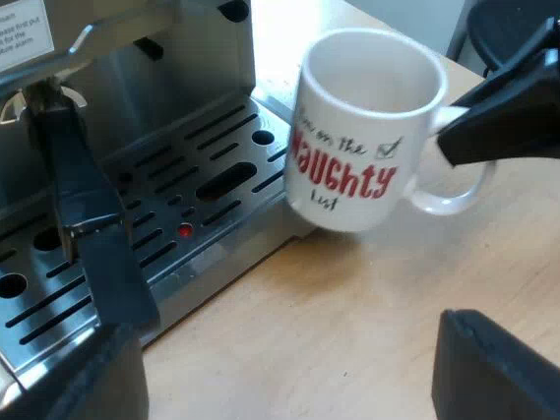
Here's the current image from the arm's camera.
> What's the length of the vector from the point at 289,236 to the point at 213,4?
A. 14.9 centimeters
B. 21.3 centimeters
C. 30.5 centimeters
B.
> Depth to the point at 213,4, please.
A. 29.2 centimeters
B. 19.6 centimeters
A.
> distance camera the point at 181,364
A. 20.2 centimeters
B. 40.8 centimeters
B.
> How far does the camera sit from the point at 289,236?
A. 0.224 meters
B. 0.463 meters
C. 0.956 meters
B.
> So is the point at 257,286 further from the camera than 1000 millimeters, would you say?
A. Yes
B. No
B.
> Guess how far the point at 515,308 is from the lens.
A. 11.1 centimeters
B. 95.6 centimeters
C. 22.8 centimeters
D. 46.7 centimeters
D.
